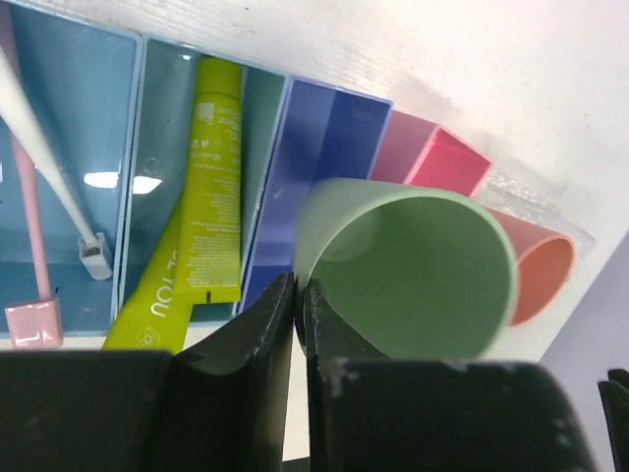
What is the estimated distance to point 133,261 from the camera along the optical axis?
285 millimetres

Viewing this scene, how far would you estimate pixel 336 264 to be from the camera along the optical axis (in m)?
0.23

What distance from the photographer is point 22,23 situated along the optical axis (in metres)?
0.20

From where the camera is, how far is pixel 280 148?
0.30m

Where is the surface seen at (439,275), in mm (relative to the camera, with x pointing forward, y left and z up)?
(185, -61, -17)

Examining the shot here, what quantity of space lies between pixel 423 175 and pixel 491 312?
226 millimetres

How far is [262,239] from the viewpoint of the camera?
0.33 m

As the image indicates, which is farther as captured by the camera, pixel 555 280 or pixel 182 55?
pixel 555 280

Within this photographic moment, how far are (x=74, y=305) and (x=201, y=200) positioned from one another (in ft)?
0.34

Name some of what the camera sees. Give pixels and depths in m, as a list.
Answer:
- white toothbrush (44, 147): 0.193 m
- pink stick (29, 226): 0.200 m
- green cup (413, 275): 0.200 m

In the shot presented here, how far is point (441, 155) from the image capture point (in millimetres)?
348

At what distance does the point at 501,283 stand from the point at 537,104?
335mm

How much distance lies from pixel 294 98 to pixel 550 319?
60.1cm

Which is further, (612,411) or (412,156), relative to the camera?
(612,411)

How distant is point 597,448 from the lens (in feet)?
2.12

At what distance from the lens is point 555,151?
44.7 centimetres

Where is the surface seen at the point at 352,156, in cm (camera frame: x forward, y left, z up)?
(27.8, -2.9, 6.0)

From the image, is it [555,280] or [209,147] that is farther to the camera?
[555,280]
